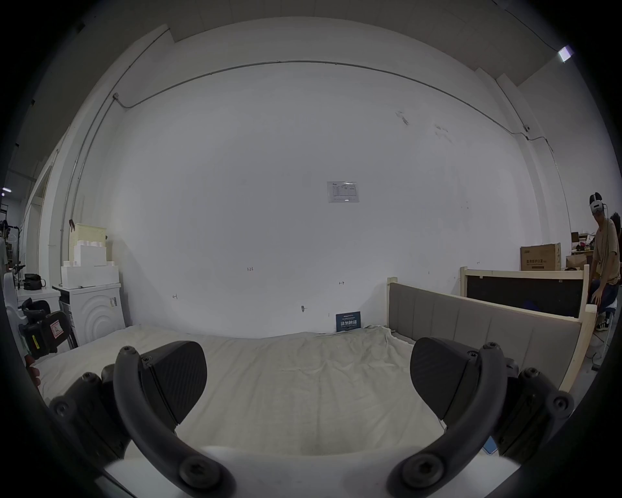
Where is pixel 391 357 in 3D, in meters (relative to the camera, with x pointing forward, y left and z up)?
(0.709, -0.372, -0.501)

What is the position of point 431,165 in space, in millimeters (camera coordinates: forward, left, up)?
(1355, -1114, 777)

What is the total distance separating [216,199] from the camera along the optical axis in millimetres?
1202

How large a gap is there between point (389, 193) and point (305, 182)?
0.653 meters

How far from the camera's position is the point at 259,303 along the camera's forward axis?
46.58 inches

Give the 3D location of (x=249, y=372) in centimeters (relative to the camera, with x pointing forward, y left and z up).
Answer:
(67.9, 28.0, -55.4)

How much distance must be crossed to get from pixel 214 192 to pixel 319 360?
4.235 feet

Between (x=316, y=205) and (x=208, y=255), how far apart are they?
2.769ft

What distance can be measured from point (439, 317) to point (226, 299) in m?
1.257

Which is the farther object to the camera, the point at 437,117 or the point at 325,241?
the point at 437,117

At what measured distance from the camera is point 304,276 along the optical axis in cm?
121.8

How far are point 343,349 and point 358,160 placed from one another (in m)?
1.305

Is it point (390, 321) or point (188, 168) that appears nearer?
point (390, 321)

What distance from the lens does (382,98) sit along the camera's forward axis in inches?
54.04

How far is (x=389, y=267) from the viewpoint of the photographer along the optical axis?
1266 mm

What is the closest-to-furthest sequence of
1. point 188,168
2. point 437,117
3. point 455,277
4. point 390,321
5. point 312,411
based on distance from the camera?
point 312,411 < point 390,321 < point 188,168 < point 455,277 < point 437,117

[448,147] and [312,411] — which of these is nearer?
[312,411]

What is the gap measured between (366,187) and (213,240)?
1180 mm

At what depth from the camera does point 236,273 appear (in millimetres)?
1185

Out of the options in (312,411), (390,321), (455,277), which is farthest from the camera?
(455,277)

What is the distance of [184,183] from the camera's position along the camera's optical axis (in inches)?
46.76

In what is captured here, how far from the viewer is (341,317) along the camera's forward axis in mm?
1218

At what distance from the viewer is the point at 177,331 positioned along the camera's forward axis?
1067mm
